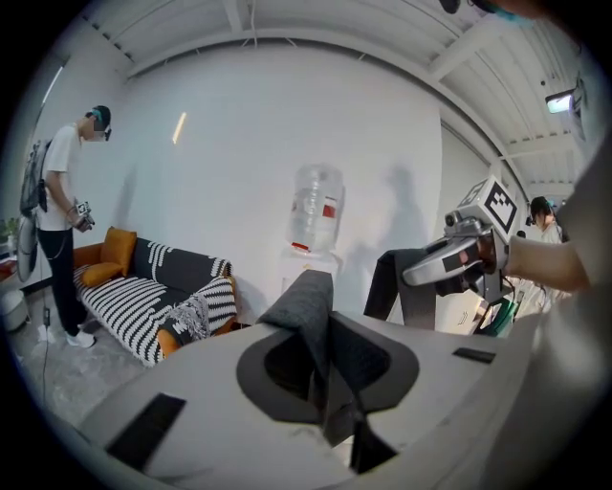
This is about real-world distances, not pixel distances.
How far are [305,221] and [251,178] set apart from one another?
0.520 m

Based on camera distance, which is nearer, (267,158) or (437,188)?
(267,158)

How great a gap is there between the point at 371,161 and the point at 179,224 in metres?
1.496

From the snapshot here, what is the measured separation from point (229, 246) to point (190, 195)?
18.94 inches

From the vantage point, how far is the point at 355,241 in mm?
1003

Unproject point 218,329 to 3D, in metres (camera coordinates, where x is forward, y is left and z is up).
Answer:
(0.608, 0.495, -0.465)

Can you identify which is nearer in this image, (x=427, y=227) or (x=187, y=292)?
(x=187, y=292)

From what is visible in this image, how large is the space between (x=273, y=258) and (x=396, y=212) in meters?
0.970

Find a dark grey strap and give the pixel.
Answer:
[313,311]

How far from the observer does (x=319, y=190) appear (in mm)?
667

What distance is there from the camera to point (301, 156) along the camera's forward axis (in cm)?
86.9

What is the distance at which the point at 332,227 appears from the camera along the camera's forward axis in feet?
2.428

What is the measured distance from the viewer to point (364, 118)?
2.783 ft

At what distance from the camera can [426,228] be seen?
105.3 centimetres

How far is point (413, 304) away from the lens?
0.507 ft

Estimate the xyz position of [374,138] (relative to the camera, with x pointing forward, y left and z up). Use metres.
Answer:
(0.883, -0.456, 0.765)

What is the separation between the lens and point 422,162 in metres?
0.948
